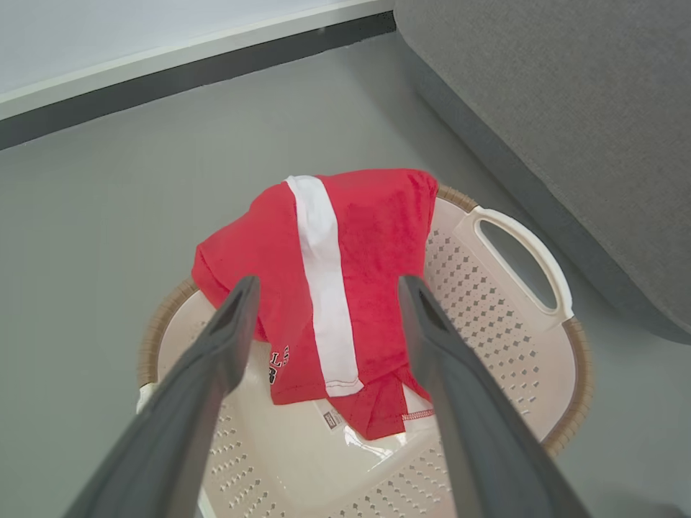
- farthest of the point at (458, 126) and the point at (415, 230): point at (458, 126)
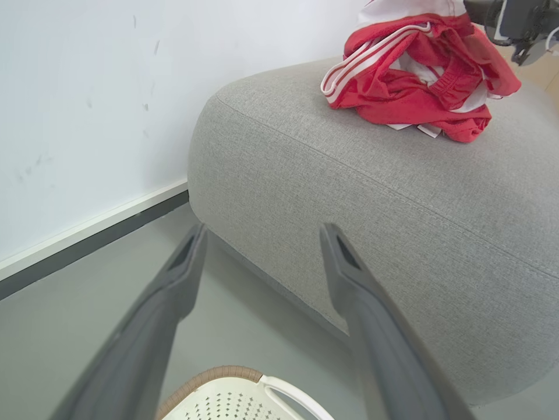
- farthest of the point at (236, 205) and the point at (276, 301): point at (276, 301)
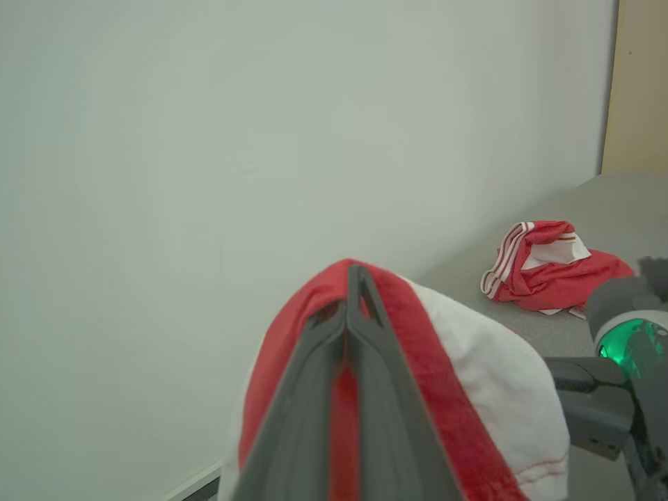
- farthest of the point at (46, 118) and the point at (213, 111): point at (213, 111)
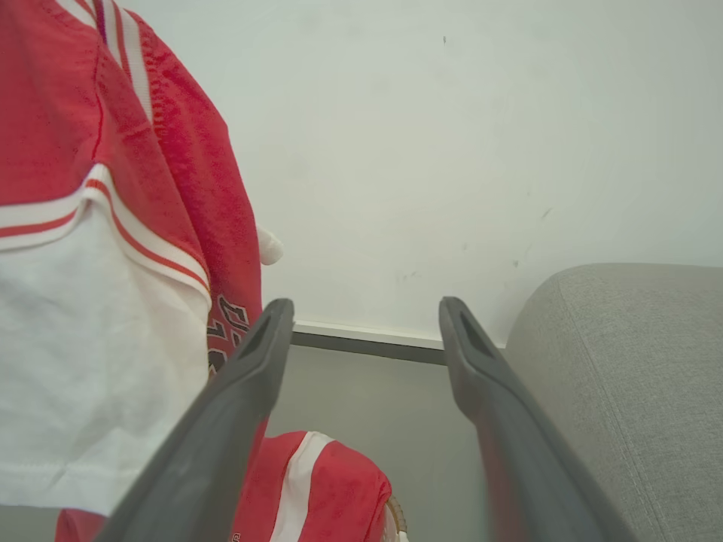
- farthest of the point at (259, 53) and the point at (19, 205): point at (259, 53)
